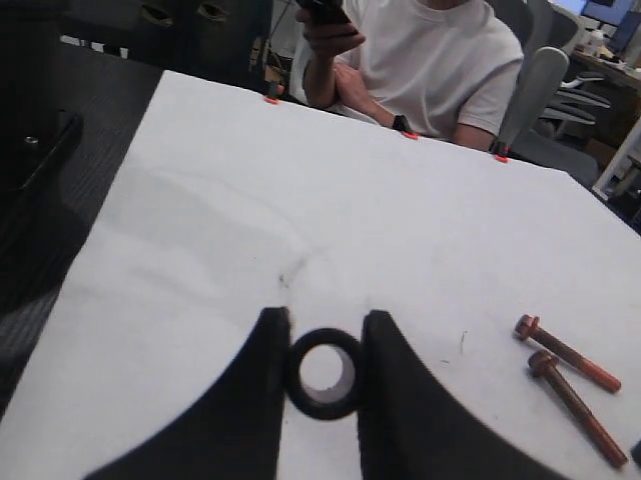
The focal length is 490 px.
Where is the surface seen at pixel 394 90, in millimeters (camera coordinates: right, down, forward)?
(144, -278, 1053)

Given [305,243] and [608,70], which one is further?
[608,70]

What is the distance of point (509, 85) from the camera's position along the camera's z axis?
1055mm

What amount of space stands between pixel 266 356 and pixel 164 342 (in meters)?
0.17

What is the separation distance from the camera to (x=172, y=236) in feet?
1.05

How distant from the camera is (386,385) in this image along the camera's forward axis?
0.279ft

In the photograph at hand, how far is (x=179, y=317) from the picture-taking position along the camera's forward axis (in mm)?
262

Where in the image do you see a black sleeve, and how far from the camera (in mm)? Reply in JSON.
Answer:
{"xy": [325, 372], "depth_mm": 260}

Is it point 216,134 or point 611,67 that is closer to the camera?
point 216,134

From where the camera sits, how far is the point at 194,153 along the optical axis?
43.0cm

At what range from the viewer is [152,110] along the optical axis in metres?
0.48

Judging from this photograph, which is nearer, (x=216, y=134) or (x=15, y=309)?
(x=15, y=309)

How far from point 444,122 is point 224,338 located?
0.94 m

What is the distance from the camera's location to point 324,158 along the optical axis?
508 mm

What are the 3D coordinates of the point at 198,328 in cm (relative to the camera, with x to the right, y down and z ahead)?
(-6.9, 5.8, 26.0)

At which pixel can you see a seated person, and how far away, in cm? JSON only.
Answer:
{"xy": [412, 49], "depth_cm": 101.8}

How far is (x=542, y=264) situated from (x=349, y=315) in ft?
0.77

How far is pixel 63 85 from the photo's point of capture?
1.548ft

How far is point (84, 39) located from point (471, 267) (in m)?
1.18
